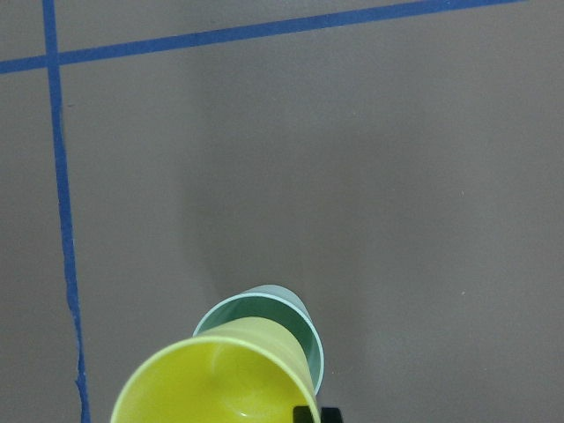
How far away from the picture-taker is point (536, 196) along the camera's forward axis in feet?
0.983

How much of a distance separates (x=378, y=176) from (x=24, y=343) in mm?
312

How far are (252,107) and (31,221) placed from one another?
7.90 inches

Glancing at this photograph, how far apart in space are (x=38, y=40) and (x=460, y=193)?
35.3 cm

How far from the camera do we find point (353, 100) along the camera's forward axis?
1.012 feet

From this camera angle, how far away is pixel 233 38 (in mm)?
314

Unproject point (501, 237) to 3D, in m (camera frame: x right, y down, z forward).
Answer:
(0.163, 0.020, 0.302)

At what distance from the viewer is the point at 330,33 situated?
0.309 meters

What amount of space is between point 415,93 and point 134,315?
27.7 centimetres

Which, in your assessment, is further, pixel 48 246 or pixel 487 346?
pixel 48 246

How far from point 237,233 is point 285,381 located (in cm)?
13.1

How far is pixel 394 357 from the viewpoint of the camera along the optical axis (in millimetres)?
308

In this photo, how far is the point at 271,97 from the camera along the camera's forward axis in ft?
1.026

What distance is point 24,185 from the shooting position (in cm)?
32.7

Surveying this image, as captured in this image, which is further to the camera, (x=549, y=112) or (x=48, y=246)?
(x=48, y=246)

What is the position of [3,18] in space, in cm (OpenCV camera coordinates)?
(-22.6, -15.6, 32.7)

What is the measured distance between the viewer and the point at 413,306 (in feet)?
1.006

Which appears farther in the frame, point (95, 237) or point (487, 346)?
point (95, 237)

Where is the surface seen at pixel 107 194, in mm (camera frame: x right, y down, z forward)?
(-138, -12, 323)

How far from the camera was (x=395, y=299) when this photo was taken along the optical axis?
0.307 m

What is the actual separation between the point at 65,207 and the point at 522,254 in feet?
1.160
